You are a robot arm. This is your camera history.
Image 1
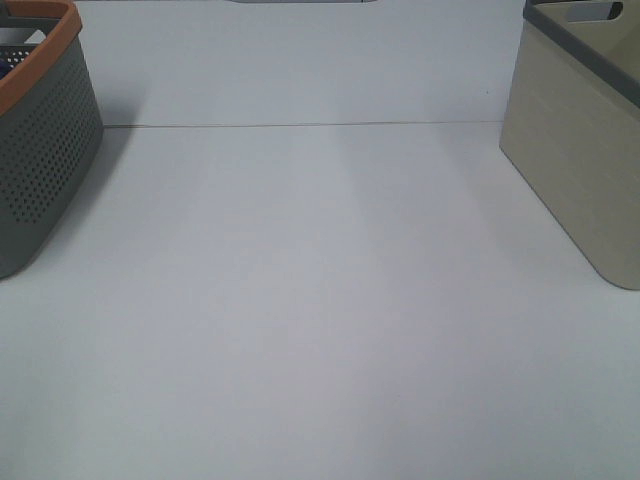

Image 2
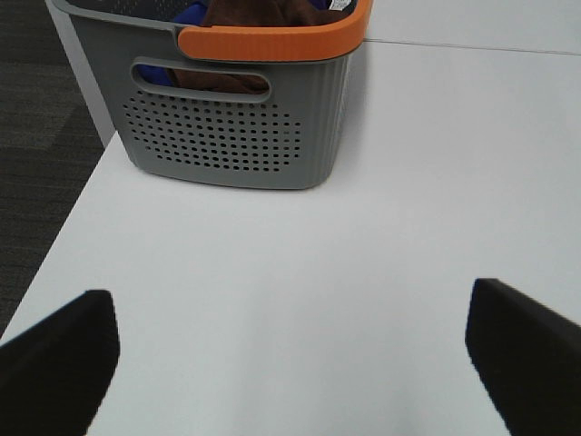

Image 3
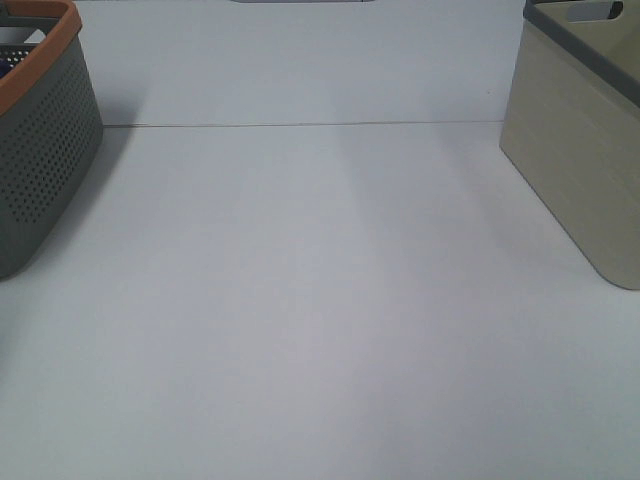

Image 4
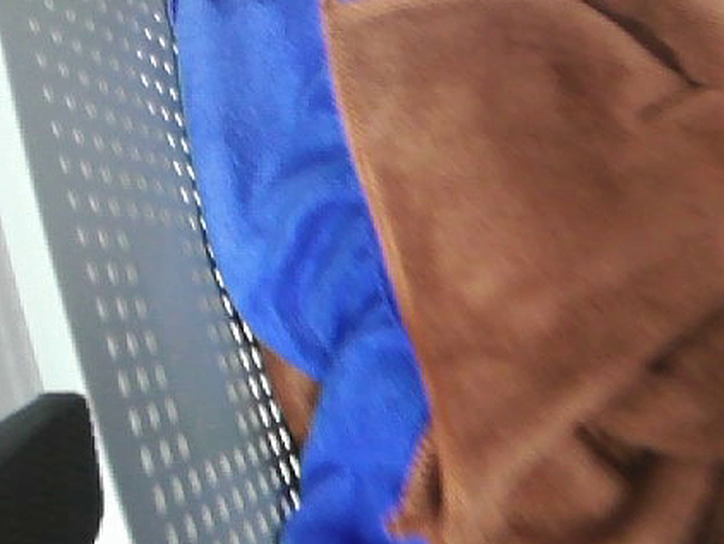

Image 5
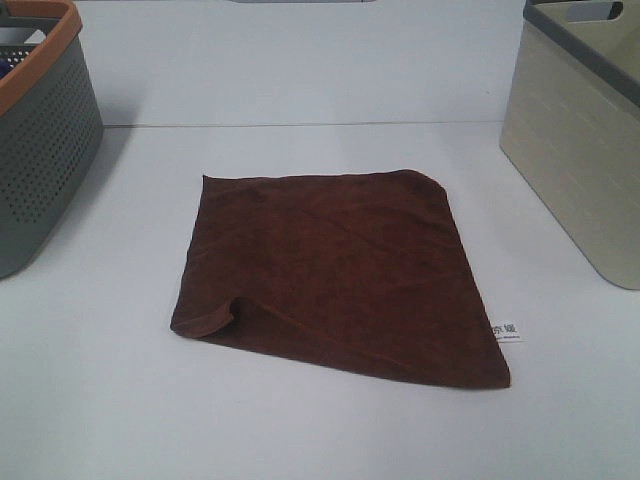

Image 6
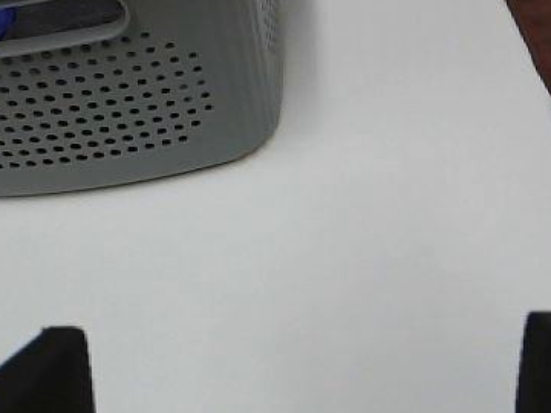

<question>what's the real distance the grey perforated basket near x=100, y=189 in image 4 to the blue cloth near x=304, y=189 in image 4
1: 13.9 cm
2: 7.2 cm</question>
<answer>2</answer>
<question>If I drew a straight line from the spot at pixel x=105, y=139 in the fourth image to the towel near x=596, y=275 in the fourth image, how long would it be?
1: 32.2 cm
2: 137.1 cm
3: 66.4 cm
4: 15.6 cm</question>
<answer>4</answer>
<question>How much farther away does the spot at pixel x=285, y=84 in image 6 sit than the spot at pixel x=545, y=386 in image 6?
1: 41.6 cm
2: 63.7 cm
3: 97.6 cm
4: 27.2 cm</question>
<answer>1</answer>
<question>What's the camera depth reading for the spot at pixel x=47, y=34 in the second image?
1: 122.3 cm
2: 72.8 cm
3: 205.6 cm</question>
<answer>3</answer>
